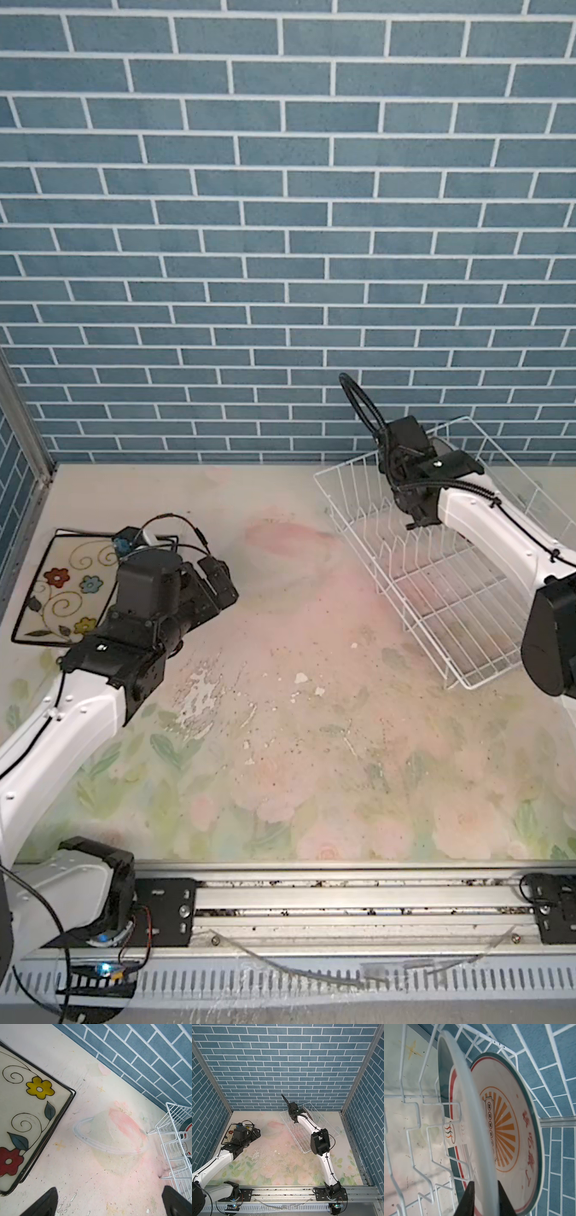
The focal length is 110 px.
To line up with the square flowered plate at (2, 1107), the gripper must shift left.
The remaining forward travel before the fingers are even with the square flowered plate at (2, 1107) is 12.3 cm.
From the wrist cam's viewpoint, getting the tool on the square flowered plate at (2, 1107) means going up.
